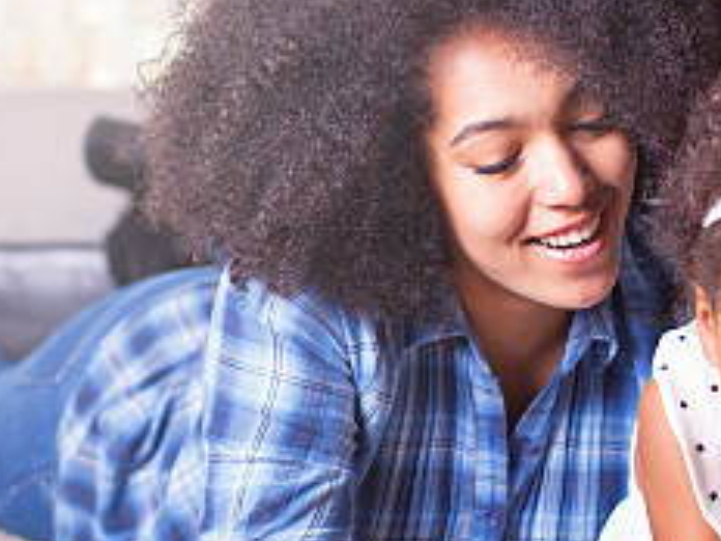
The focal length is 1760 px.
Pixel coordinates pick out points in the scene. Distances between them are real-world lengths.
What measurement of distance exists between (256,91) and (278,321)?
0.60ft

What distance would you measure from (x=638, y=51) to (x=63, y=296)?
4.97 ft

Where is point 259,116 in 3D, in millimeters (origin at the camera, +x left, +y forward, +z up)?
(80, 1415, 123)

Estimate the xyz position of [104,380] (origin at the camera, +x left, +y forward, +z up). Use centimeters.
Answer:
(26, 181, -11)

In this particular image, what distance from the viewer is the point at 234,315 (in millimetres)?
1438

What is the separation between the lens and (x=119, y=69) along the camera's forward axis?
390cm

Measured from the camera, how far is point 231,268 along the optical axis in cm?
145

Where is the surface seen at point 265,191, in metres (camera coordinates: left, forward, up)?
(0.07, 1.41, 0.06)

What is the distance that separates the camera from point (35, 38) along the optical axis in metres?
3.90

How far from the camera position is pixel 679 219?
4.19 feet

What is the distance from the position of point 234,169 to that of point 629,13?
0.34 metres

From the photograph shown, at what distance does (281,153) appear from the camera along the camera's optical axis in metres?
1.40

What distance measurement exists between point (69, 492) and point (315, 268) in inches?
20.9

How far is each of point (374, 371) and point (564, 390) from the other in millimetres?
188

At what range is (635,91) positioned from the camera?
1325 mm

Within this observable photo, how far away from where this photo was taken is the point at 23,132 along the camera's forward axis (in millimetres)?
2717

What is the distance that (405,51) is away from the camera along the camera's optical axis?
136 centimetres

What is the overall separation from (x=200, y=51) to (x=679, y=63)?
0.39 m
